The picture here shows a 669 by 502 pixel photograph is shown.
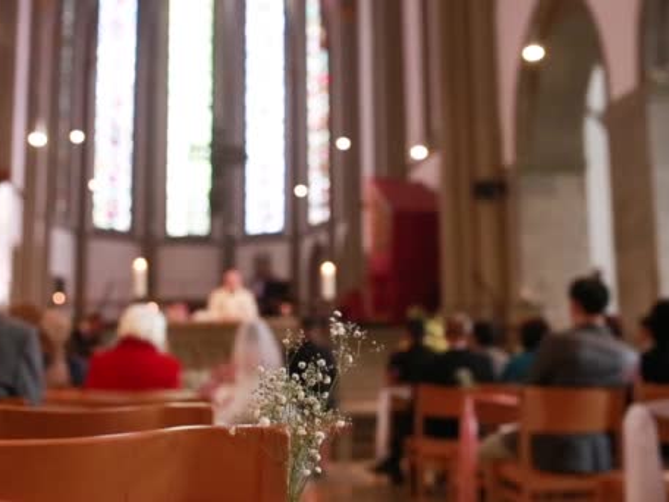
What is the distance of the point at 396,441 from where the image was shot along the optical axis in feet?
18.8

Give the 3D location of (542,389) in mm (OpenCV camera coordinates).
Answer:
(804, 537, 3183)

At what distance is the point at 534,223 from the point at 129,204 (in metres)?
13.8

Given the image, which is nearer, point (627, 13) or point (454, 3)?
point (627, 13)

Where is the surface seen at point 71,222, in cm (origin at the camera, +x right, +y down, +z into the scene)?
(-625, -68, 1910)

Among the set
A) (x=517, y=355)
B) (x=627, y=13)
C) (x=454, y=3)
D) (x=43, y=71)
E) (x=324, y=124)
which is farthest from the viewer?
(x=324, y=124)

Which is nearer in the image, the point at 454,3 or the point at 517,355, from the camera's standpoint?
the point at 517,355

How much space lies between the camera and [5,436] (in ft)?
4.71

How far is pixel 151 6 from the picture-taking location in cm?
2176

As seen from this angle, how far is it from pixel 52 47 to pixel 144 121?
4041 mm

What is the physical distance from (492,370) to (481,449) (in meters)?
1.26

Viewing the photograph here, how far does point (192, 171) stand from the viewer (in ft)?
71.4

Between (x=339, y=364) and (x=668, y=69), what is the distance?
682 cm

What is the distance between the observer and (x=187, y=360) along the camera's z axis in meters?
8.01

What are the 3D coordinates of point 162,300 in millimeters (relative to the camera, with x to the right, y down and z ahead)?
(-4479, 1277, 20992)

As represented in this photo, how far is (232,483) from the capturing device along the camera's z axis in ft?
3.60

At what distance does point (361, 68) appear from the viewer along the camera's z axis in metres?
17.2

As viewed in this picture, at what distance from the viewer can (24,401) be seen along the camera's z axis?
7.87 ft

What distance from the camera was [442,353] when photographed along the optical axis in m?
5.12

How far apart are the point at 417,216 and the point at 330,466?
6.32m

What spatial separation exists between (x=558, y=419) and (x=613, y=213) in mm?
5070

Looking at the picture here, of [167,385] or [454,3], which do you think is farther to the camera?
[454,3]

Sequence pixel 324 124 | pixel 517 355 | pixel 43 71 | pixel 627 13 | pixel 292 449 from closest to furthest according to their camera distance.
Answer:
1. pixel 292 449
2. pixel 517 355
3. pixel 627 13
4. pixel 43 71
5. pixel 324 124
